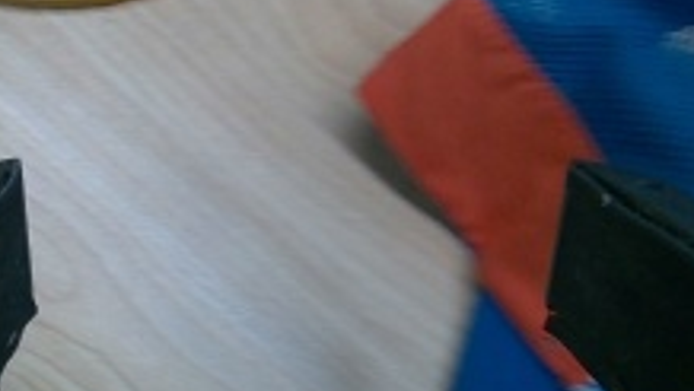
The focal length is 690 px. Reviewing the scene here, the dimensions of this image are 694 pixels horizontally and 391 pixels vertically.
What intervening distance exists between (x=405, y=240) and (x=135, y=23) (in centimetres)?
9.5

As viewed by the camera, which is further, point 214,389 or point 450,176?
point 450,176

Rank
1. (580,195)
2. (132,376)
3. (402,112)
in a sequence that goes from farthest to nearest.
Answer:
(402,112) > (132,376) > (580,195)

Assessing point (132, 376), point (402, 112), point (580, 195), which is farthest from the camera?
point (402, 112)

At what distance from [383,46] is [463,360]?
0.089 metres

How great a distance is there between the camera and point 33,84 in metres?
0.173

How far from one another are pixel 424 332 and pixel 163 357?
0.061 m

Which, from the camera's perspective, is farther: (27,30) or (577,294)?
(27,30)

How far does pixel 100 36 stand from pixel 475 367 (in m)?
0.129

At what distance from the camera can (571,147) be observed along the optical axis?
164 millimetres

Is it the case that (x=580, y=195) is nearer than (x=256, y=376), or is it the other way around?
(x=580, y=195)

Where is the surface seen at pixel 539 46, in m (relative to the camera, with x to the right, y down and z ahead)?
(0.042, -0.034, 0.162)

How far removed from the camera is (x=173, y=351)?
15.5 cm

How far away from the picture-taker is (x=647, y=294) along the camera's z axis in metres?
0.085

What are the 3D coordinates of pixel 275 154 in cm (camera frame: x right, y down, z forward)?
(-1.9, -1.1, 18.1)

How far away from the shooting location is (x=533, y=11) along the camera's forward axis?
0.530ft

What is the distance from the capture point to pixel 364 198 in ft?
0.593

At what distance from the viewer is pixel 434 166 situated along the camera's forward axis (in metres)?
0.175

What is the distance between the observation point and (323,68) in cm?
19.4

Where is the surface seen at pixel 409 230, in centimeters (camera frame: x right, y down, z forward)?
(1.5, 0.9, 18.0)

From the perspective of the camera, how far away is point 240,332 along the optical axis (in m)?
0.160
